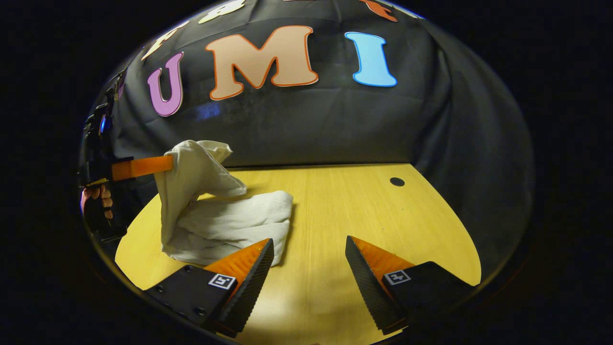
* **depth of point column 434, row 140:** 44.7 cm
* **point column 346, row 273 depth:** 22.5 cm
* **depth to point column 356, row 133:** 49.4 cm
